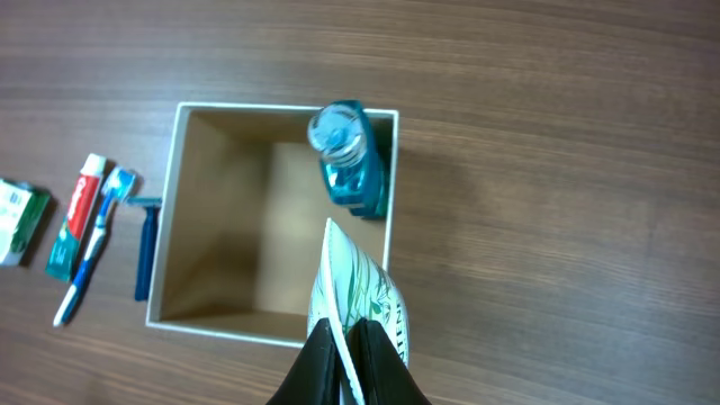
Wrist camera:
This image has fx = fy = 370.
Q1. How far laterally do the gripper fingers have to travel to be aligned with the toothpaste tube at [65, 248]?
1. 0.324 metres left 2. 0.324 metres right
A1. 1.

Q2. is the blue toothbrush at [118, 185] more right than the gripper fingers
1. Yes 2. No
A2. 2.

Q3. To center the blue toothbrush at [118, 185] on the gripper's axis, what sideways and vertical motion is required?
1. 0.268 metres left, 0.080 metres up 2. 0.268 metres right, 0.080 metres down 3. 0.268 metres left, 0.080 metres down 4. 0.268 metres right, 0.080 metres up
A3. 3.

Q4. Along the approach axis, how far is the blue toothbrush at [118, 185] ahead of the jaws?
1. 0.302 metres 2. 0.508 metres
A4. 1.

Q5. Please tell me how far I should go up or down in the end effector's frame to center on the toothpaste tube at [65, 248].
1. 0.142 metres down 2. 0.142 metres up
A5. 1.

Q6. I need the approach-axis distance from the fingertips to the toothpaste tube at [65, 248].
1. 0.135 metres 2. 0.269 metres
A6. 2.

